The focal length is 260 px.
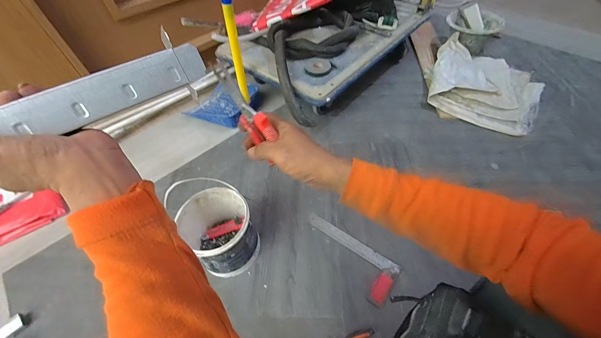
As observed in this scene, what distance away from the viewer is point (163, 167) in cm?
100.5

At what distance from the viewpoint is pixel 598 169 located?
0.90m

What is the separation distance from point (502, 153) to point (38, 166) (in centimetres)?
120.1

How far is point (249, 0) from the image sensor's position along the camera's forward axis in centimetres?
138.7

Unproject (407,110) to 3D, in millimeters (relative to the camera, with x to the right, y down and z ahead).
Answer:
(454, -249, 1110)

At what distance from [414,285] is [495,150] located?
62.1 centimetres

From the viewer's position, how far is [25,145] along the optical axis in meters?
0.21

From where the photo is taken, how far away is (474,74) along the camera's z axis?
1.12 meters

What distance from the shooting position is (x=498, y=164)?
92.4 cm

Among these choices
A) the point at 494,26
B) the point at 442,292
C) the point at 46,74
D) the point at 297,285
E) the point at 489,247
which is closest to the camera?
the point at 489,247

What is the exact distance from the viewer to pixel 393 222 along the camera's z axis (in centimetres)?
32.4

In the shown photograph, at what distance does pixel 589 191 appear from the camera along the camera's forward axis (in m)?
0.85

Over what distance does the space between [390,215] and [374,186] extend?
4.3 cm

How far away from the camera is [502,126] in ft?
3.32

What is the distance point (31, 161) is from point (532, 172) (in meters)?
1.24

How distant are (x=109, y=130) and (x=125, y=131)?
0.06 m

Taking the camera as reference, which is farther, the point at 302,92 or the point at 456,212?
the point at 302,92

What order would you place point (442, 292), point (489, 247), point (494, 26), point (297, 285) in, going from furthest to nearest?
point (494, 26) → point (297, 285) → point (442, 292) → point (489, 247)

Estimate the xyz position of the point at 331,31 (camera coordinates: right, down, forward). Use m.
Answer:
(0.138, -0.618, 1.173)

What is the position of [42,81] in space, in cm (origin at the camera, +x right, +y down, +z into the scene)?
(-101.8, -34.4, 103.1)

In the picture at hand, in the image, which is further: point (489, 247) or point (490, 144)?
point (490, 144)

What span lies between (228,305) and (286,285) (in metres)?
0.16

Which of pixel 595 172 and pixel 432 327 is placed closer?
pixel 432 327
